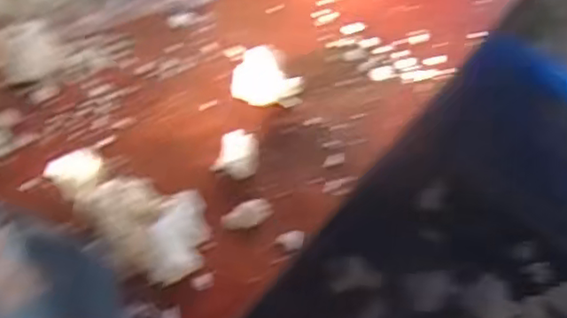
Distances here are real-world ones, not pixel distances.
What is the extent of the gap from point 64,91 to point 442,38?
34.8 cm

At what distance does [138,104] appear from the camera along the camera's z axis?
1.732 feet

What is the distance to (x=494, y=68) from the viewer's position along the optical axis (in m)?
0.798

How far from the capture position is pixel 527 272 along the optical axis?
0.831 metres

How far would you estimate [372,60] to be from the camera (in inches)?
22.89

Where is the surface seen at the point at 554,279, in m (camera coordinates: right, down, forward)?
(0.349, 0.155, 0.818)

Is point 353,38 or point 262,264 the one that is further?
point 353,38

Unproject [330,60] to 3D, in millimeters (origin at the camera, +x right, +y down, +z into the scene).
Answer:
(43, -90, 577)

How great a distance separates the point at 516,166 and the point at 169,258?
1.814 ft

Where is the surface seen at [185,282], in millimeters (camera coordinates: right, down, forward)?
(-66, 83, 425)

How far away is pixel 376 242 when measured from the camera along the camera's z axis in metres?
0.885

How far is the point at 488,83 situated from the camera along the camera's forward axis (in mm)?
807

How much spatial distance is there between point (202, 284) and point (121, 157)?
128mm

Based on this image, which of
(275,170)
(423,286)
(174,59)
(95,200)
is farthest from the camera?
(423,286)

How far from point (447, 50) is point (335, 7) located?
0.383 feet

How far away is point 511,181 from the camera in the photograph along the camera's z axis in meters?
0.821

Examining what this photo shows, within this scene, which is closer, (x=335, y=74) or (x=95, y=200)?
(x=95, y=200)

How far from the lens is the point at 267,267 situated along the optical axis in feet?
1.466

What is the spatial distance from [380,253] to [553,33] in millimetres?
494

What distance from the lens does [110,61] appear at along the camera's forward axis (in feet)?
1.803

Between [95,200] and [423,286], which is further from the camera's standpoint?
[423,286]

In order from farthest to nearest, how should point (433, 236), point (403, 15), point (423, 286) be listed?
point (433, 236) → point (423, 286) → point (403, 15)

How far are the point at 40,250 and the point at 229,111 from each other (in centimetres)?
22.6
